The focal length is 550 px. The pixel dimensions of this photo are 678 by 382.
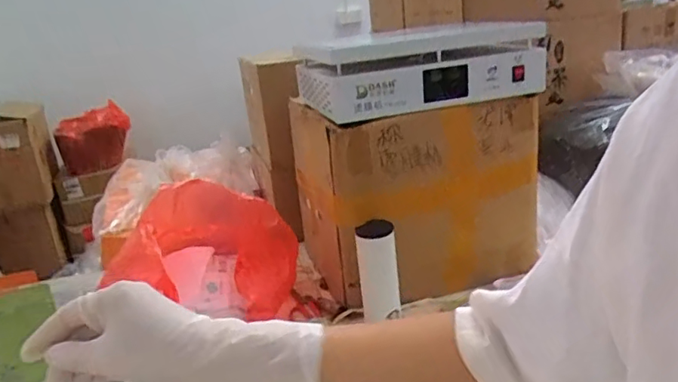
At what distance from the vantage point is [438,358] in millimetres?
395

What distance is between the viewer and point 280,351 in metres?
0.357

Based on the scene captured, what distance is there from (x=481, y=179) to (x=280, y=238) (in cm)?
41.4

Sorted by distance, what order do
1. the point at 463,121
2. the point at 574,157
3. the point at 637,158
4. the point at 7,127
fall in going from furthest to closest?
the point at 7,127 > the point at 574,157 > the point at 463,121 > the point at 637,158

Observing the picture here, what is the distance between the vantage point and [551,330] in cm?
28.0

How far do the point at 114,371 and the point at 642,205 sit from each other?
312mm

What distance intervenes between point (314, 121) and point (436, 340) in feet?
2.217

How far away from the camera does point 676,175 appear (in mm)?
211

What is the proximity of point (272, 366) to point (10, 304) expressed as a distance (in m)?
0.692

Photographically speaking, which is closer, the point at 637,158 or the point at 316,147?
the point at 637,158

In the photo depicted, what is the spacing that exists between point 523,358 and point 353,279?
74.5 cm

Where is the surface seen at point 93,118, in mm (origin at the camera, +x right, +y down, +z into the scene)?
(-1156, -344, 2582)

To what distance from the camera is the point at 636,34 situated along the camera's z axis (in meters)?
1.663

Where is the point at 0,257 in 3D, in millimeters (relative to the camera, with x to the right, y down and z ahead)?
(-1542, 304, 2494)

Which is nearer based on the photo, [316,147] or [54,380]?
[54,380]

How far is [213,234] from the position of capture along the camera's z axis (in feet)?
3.880

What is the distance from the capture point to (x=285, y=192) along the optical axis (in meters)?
1.428

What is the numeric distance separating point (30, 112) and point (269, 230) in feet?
5.487

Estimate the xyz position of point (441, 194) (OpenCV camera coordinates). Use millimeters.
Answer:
(193, 6, 1032)

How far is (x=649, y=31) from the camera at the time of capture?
1.678 meters

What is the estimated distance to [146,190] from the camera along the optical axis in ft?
4.702

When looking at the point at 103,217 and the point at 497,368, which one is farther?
the point at 103,217

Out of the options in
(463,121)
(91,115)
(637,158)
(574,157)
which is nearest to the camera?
(637,158)
